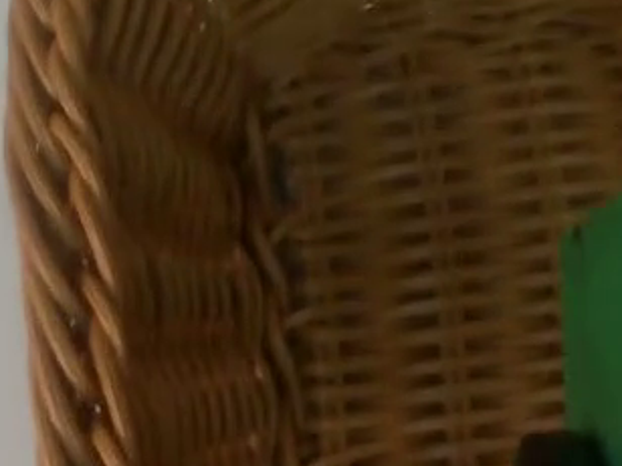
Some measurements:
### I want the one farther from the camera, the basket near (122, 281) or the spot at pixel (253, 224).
The spot at pixel (253, 224).

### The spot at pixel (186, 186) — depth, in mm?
Approximately 221 millimetres.

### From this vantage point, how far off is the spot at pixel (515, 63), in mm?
Approximately 245 millimetres.

